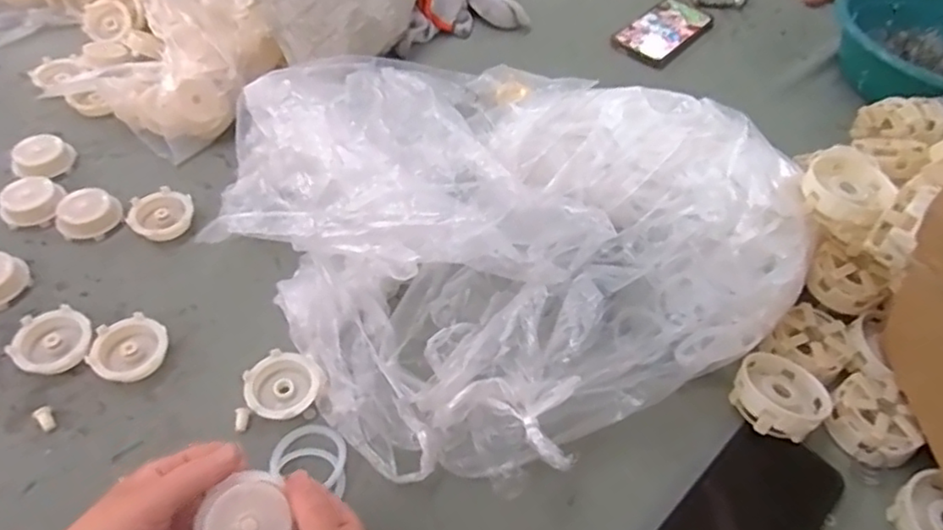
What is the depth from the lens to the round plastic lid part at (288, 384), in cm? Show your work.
Edges: (243, 378), (324, 379)
Actual size across the line of sight: about 6.3 cm
Size in the image = sqrt((324 - 243)^2 + (379 - 378)^2) = 81 px
Focal length: about 630 px
Depth = focal length * actual size / size in the image = 630 * 6.3 / 81 = 49.0 cm
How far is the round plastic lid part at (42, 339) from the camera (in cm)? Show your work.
Edges: (5, 346), (89, 345)
Actual size across the line of sight: about 6.7 cm
Size in the image = sqrt((89 - 5)^2 + (346 - 345)^2) = 84 px
Depth = focal length * actual size / size in the image = 630 * 6.7 / 84 = 50.2 cm
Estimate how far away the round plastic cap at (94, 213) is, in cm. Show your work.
Edges: (55, 215), (124, 216)
Actual size across the line of sight: about 6.3 cm
Size in the image = sqrt((124 - 55)^2 + (216 - 215)^2) = 69 px
Depth = focal length * actual size / size in the image = 630 * 6.3 / 69 = 57.5 cm
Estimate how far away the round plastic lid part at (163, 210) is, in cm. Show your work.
Edges: (127, 214), (193, 214)
Actual size across the line of sight: about 6.2 cm
Size in the image = 193 - 127 = 66 px
Depth = focal length * actual size / size in the image = 630 * 6.2 / 66 = 59.2 cm
